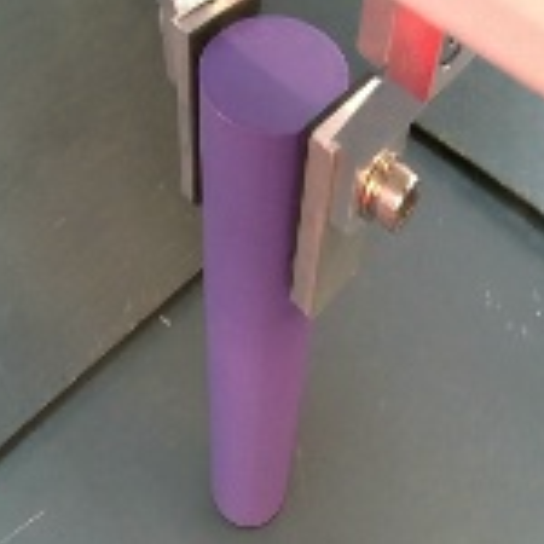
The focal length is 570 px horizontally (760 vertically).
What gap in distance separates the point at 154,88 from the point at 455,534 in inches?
8.10

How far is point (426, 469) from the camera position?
248mm

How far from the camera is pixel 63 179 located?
0.839 feet

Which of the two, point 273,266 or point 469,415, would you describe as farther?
point 469,415

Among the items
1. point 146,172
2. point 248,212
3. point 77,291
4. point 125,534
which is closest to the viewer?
point 248,212

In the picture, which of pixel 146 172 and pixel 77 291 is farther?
pixel 146 172

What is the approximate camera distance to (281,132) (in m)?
0.12

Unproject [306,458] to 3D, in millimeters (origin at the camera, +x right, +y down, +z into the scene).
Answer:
(15, 62, 248)

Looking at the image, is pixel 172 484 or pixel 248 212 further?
pixel 172 484

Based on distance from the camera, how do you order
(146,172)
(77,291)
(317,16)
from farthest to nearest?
(317,16) → (146,172) → (77,291)

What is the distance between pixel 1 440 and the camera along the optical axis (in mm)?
235

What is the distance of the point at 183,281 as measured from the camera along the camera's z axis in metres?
0.29

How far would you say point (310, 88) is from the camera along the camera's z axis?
127mm

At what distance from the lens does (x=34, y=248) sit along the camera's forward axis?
247 millimetres

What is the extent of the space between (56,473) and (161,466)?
0.05 meters

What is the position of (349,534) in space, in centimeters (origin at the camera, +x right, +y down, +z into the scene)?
(3.2, 8.1, 23.1)

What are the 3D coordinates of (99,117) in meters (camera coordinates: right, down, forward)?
(-0.081, -0.054, 0.266)

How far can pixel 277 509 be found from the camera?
0.748 ft

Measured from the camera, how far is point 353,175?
0.12m

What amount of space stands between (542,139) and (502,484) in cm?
15.5

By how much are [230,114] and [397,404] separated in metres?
0.17

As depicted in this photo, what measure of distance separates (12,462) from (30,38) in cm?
14.2

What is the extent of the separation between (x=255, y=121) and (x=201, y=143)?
19 mm
